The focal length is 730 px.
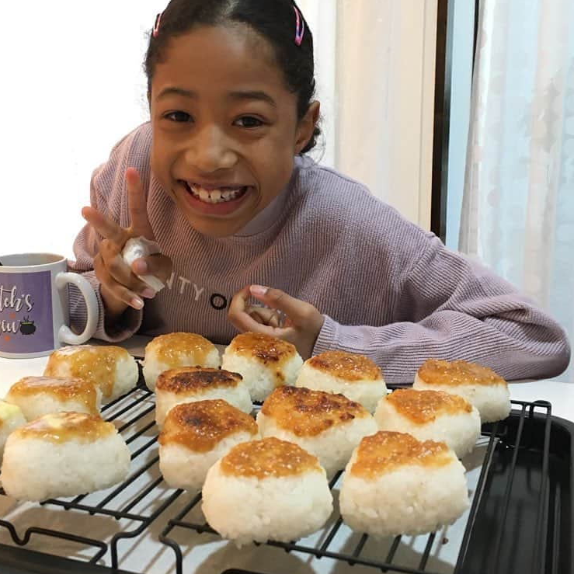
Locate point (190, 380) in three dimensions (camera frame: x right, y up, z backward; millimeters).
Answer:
(-101, -99, -769)

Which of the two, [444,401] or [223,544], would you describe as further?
[444,401]

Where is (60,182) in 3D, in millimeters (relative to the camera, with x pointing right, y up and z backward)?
(-709, 328, -2259)

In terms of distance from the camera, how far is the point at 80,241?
149 cm

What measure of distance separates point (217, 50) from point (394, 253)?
48 centimetres

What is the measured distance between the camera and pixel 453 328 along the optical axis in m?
1.12

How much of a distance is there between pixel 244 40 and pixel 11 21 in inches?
53.6

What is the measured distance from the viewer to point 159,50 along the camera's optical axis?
3.63 ft

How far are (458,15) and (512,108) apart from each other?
0.39 metres

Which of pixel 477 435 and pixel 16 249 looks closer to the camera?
pixel 477 435

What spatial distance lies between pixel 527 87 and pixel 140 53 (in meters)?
1.14

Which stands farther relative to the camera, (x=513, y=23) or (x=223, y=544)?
(x=513, y=23)

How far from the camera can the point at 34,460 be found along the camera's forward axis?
600mm

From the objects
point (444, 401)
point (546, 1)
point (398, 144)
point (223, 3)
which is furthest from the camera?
point (398, 144)

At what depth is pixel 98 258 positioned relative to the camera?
1.27 meters

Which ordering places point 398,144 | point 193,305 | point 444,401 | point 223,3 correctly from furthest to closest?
point 398,144, point 193,305, point 223,3, point 444,401

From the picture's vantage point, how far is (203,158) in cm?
106

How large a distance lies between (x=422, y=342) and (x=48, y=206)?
1525 mm

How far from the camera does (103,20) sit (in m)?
2.21

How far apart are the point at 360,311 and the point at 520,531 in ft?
2.39

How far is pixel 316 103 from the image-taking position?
125 cm

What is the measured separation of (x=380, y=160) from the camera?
2.24m

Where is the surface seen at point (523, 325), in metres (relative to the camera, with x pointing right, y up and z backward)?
(0.36, -0.06, -1.13)
